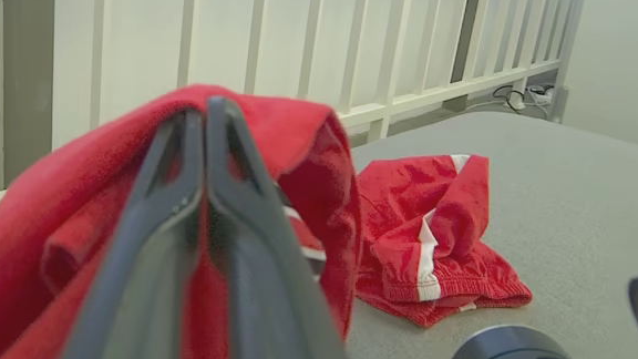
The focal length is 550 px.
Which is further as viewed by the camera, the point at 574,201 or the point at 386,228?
the point at 574,201

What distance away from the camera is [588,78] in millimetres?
2712

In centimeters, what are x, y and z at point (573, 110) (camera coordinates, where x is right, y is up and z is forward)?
(113.4, 33.2, 277.9)

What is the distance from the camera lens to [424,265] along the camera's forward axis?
52.7 centimetres

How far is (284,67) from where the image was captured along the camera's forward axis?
4.435ft

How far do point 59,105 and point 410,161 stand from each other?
686mm

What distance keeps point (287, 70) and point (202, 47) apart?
270mm

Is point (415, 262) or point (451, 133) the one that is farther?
point (451, 133)

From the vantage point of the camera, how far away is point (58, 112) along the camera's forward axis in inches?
37.35

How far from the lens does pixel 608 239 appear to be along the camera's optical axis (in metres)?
0.765

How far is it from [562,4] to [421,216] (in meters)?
2.470

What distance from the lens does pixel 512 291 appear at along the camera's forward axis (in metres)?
0.580

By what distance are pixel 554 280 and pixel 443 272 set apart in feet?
0.544

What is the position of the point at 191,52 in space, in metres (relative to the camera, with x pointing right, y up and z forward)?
(-0.222, 0.223, 0.933)

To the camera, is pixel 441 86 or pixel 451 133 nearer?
pixel 451 133

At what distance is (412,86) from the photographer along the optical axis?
1921mm

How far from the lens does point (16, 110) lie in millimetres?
872

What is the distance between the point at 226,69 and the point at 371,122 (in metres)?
0.548

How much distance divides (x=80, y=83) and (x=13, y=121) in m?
0.147

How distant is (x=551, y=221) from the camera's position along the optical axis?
777 mm

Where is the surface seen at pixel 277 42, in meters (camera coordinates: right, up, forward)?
(-0.094, 0.326, 1.292)

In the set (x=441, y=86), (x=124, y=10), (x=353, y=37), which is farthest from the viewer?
(x=441, y=86)

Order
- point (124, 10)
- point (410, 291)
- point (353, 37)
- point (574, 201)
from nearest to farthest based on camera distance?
point (410, 291) < point (574, 201) < point (124, 10) < point (353, 37)
